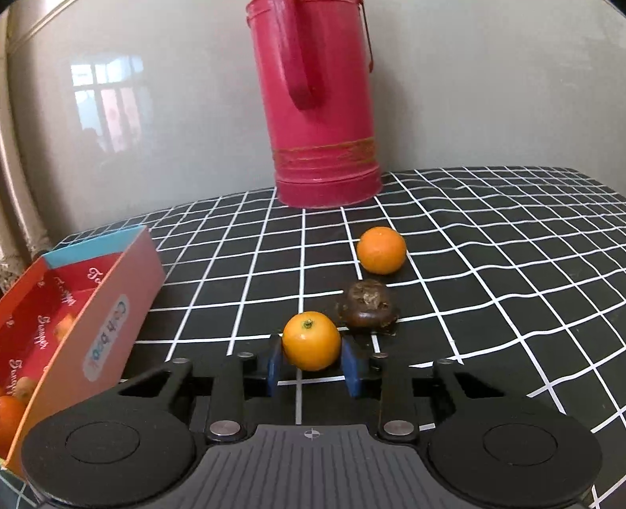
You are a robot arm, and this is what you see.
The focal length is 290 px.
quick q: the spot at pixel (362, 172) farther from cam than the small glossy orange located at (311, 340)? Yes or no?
yes

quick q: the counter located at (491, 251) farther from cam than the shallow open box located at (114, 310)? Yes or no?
yes

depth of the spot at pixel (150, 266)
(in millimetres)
233 mm

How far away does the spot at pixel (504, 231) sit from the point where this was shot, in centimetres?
25.4 cm

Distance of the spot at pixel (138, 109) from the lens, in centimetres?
40.3 cm

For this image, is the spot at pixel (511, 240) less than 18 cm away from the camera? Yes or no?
no

